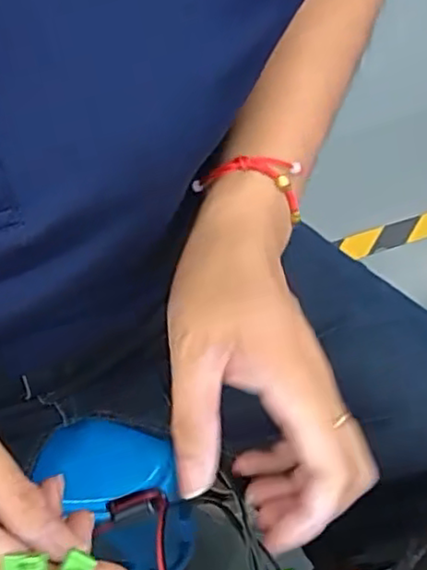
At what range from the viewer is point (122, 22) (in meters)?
0.221

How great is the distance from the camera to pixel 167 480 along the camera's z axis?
580 mm

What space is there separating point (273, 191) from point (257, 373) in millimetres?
98

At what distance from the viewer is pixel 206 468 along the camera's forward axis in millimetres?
276

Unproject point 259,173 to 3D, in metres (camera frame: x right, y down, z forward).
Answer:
(0.021, -0.051, 0.330)

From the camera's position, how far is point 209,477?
276mm

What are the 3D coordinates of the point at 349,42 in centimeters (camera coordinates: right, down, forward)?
(6.9, -12.4, 37.5)

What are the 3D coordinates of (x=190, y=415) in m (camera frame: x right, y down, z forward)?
(-0.011, 0.058, 0.278)

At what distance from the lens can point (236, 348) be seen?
0.931 feet

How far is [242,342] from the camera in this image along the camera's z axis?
0.282 metres

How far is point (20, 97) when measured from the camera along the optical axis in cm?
21.9

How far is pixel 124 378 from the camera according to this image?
0.471 meters

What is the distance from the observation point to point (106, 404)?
0.492m

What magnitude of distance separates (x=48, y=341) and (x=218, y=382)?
0.419 feet
